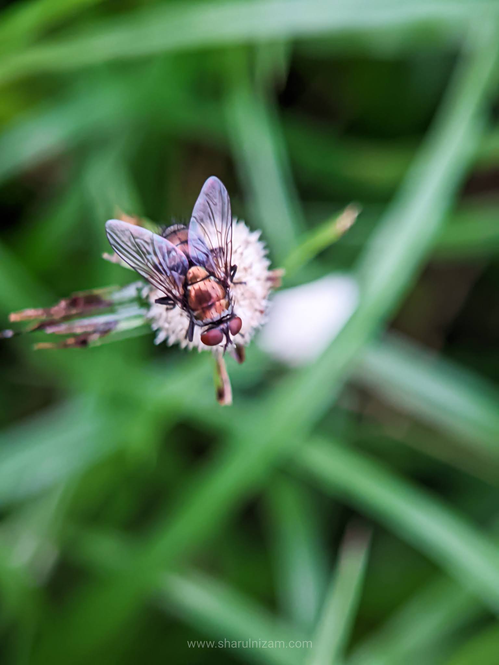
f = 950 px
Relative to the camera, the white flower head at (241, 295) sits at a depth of 6.5 cm.
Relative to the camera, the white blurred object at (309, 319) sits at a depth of 9.8 cm.
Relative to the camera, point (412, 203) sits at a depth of 9.3 cm.
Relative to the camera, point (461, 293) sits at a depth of 11.8 cm.
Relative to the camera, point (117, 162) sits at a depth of 10.0 cm.
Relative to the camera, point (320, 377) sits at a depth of 8.7 cm.
